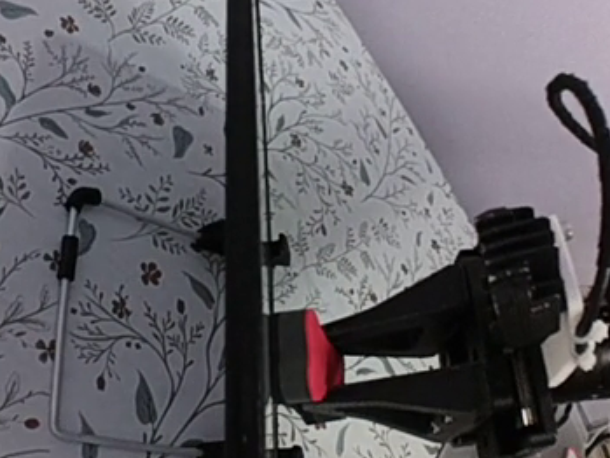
lens-to-point (x=311, y=221) distance (m) = 0.53
measured depth of point (x=367, y=173) (m) = 0.65
point (x=303, y=282) camera depth (m) = 0.48
